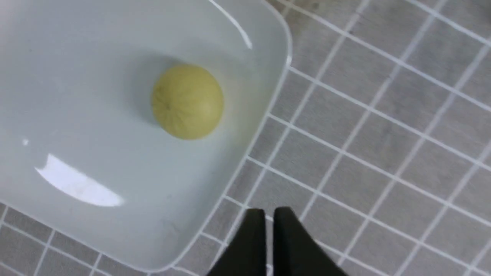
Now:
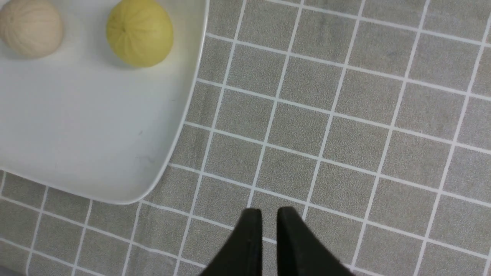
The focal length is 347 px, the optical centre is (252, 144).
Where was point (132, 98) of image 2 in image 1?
[166, 162]
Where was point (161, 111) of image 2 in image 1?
[197, 183]
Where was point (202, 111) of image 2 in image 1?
[238, 186]
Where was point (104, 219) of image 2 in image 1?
[117, 266]
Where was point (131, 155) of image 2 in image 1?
[157, 219]
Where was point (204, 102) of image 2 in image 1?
[242, 178]
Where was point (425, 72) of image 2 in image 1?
[468, 202]
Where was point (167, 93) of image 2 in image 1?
[206, 166]
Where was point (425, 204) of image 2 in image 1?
out of view
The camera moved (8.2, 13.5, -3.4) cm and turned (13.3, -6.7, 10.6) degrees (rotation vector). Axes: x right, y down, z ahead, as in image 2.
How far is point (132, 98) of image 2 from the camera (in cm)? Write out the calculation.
Match in image 1: (166, 162)
Lens distortion: small
Corrected for the turn = (166, 162) rotated by (-13.3, 6.7, -10.6) degrees = (218, 256)
Disparity in y = 256 - 98 = 158 px
Pixels from centre = 256 - 144 = 112 px
Depth = (focal length · move down - pixels from centre · move ahead) / disparity = (347 · 13.5 - 112 · (-3.4)) / 158 = (4684.5 - (-380.8)) / 158 = 5065.3 / 158 = 32.1 cm
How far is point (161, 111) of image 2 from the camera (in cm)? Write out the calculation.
Match in image 1: (197, 183)
Lens distortion: small
Corrected for the turn = (197, 183) rotated by (-13.3, 6.7, -10.6) degrees = (252, 273)
Disparity in y = 273 - 111 = 162 px
Pixels from centre = 273 - 144 = 129 px
Depth = (focal length · move down - pixels from centre · move ahead) / disparity = (347 · 13.5 - 129 · (-3.4)) / 162 = (4684.5 - (-438.6)) / 162 = 5123.1 / 162 = 31.6 cm
